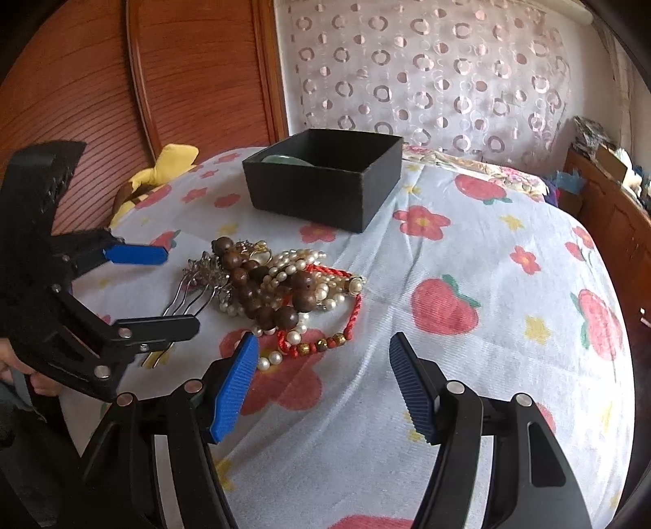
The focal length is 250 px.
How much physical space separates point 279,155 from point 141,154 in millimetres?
785

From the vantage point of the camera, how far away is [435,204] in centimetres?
24.1

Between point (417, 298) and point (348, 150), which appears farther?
point (348, 150)

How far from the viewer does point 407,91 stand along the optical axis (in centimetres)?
146.4

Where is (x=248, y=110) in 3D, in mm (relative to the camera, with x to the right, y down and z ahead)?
(-378, -816, 1009)

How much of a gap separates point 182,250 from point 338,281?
6.41 inches

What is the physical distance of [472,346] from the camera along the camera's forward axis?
0.128 m

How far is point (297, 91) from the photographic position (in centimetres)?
180.6

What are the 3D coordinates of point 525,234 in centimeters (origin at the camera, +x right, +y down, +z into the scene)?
(21.2, -4.2, 19.8)

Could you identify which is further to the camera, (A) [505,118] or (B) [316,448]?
(A) [505,118]

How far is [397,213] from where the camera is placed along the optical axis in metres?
0.232

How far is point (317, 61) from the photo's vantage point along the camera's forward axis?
1.539 meters

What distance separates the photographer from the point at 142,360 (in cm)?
13.5

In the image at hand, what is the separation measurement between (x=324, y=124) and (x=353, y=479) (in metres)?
2.355

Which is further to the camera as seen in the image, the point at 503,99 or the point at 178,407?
the point at 503,99

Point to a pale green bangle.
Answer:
[285, 160]

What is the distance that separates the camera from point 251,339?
110 mm

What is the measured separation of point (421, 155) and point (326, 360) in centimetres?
125.0
